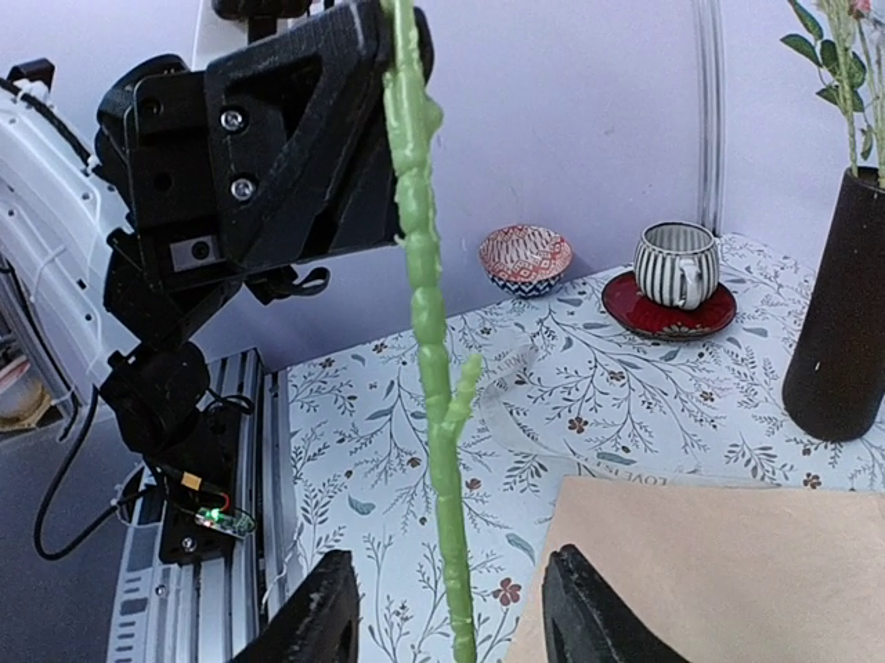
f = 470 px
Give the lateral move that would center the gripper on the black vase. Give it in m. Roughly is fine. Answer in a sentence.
Centering the tool tip on the black vase calls for a sideways translation of 0.30 m right.
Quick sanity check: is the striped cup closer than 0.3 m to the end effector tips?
No.
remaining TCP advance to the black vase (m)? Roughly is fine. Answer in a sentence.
Looking down the gripper's axis, the fingertips are behind the black vase by 0.17 m.
